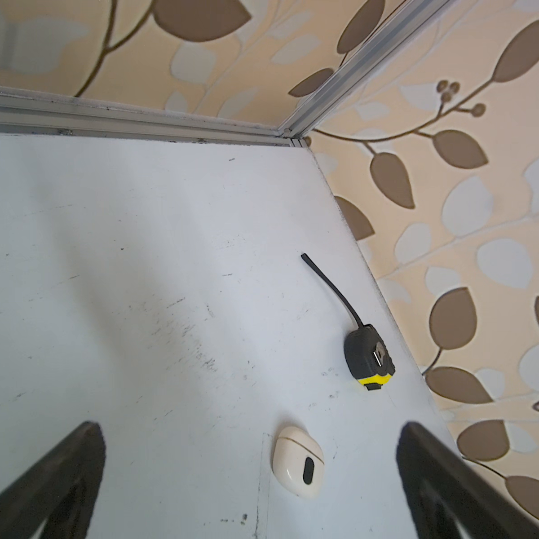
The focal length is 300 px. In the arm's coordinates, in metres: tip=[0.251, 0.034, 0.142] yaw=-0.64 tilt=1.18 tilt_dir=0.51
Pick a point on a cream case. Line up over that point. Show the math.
Cream case: pixel (298, 461)
Where the gripper would land: (93, 449)
Gap right in the image ≈ 0.166 m
Gap up in the image ≈ -0.006 m
Image right, in the arm's axes = (cos(yaw), sin(yaw)) = (cos(-0.64), sin(-0.64)) = (0.802, -0.597)
Image up, in the arm's axes = (-sin(yaw), cos(yaw)) = (0.597, 0.802)
Move = gap right × image right + gap up × image up = 0.166 × (0.802, -0.597) + (-0.006) × (0.597, 0.802) = (0.130, -0.104) m
New position = tip + move = (0.251, 0.034) + (0.130, -0.104) = (0.381, -0.070) m
Length of the move = √(0.130² + (-0.104)²) = 0.166 m
Lined up already (within 0.02 m)? 0.166 ≥ 0.02, so no
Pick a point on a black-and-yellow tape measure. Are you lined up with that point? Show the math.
Black-and-yellow tape measure: pixel (370, 358)
Where the gripper would land: (93, 449)
Gap right in the image ≈ 0.301 m
Gap up in the image ≈ 0.100 m
Image right, in the arm's axes = (cos(yaw), sin(yaw)) = (cos(-0.64), sin(-0.64)) = (0.802, -0.597)
Image up, in the arm's axes = (-sin(yaw), cos(yaw)) = (0.597, 0.802)
Move = gap right × image right + gap up × image up = 0.301 × (0.802, -0.597) + 0.100 × (0.597, 0.802) = (0.301, -0.099) m
New position = tip + move = (0.251, 0.034) + (0.301, -0.099) = (0.552, -0.065) m
Length of the move = √(0.301² + (-0.099)²) = 0.317 m
Lined up (within 0.02 m)? 0.317 ≥ 0.02, so no
